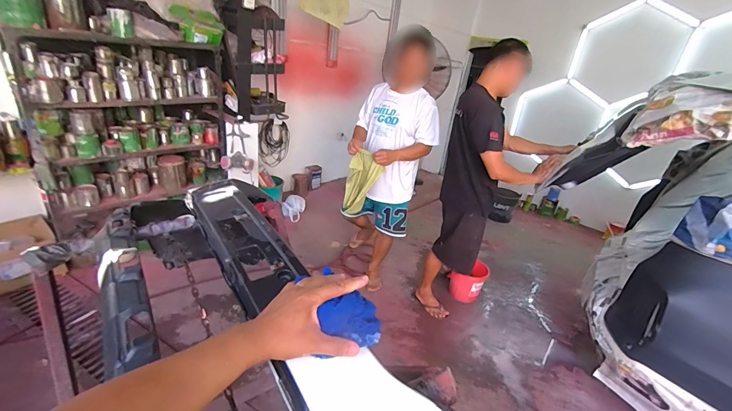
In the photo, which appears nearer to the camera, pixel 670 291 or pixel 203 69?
pixel 670 291

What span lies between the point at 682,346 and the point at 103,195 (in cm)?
306.4

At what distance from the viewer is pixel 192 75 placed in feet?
7.667

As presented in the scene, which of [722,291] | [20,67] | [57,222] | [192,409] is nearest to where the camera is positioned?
[192,409]

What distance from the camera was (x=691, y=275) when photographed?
120.4 cm

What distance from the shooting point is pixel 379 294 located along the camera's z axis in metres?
2.232

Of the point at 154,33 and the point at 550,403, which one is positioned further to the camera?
the point at 154,33

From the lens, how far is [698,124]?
120.0 cm

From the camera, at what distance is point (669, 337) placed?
121.7 centimetres

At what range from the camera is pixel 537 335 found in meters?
2.135

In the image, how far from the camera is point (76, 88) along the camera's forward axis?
185.4 centimetres

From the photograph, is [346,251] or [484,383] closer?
[484,383]

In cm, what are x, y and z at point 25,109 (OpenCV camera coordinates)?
(-183.0, -51.6, 181.2)

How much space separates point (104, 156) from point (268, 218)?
5.717 ft

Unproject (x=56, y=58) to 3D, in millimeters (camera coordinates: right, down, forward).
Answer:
(-1758, -835, 1914)

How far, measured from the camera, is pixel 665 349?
123.9cm

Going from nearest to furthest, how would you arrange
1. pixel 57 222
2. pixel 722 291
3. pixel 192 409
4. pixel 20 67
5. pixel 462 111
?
pixel 192 409
pixel 722 291
pixel 462 111
pixel 20 67
pixel 57 222

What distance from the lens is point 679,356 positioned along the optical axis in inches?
47.86

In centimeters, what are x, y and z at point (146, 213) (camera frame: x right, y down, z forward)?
(-62.2, 2.4, 95.3)

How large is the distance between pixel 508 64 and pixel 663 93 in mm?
623

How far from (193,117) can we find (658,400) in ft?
10.112

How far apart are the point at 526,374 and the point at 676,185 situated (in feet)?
5.156

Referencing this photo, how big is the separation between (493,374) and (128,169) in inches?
102.40
